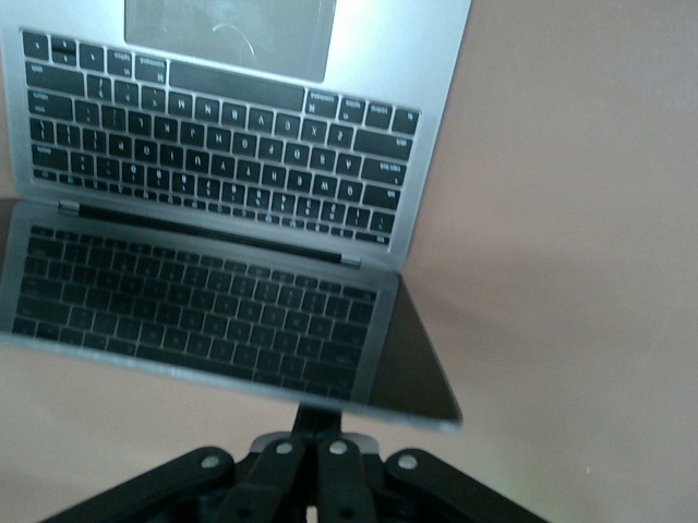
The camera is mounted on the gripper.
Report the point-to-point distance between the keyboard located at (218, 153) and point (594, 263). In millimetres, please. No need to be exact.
Approximately 303mm.
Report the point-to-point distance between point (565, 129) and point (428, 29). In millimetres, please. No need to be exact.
Approximately 121mm.
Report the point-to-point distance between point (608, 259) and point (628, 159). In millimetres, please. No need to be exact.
Approximately 78mm.
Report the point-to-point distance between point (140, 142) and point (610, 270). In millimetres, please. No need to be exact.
Approximately 374mm.
